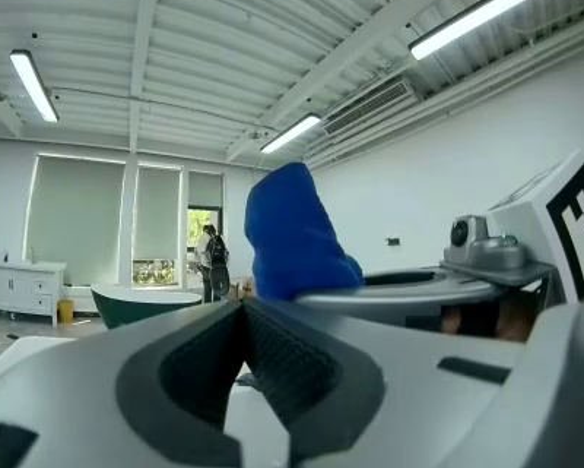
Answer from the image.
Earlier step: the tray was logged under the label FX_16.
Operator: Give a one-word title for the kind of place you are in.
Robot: Indoors
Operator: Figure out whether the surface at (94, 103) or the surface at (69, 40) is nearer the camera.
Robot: surface at (69, 40)
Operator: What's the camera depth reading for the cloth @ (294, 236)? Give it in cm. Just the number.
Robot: 13
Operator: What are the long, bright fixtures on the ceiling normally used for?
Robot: They are used to light up the room.
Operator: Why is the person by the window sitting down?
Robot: The person near the window is actually standing, not sitting.
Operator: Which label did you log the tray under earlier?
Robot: FX_16
